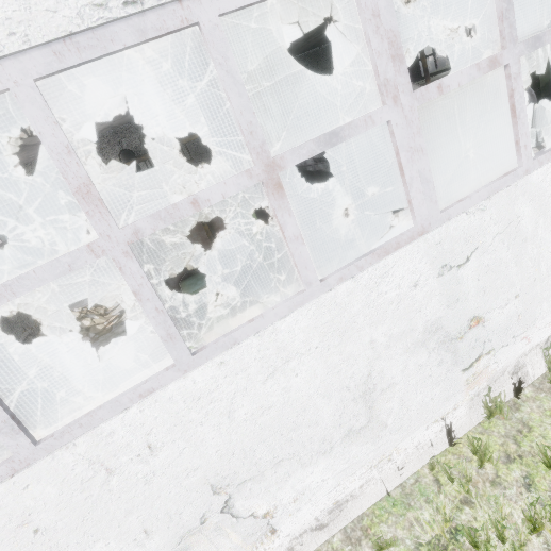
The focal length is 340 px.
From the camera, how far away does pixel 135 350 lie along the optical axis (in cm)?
949

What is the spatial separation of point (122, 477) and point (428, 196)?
3.70m

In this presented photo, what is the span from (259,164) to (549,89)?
1817cm

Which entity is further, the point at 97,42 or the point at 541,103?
the point at 541,103

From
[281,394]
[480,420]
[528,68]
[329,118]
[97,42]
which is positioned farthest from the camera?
[528,68]

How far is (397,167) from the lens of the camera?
3214mm

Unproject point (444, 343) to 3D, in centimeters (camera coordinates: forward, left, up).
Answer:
(392, -185, -73)

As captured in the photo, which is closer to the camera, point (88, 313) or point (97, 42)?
point (97, 42)

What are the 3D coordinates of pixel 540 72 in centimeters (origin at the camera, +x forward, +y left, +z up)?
(1411, -1099, 847)

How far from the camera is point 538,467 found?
12.8 feet

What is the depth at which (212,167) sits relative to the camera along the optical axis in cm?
1982

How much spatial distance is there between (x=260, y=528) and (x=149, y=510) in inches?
46.9

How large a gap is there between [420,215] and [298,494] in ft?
10.1

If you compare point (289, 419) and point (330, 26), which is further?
point (330, 26)

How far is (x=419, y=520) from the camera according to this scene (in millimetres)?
3886

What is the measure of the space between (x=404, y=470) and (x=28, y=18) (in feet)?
17.6

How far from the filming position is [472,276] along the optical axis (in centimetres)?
381

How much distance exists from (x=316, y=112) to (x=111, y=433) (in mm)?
13411

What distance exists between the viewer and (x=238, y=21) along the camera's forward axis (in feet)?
29.9

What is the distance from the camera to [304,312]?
3.12m

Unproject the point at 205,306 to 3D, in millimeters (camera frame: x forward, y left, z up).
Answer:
(8129, 1685, -719)

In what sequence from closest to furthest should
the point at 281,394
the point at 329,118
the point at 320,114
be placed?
the point at 281,394 < the point at 329,118 < the point at 320,114

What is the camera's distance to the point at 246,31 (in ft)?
33.9
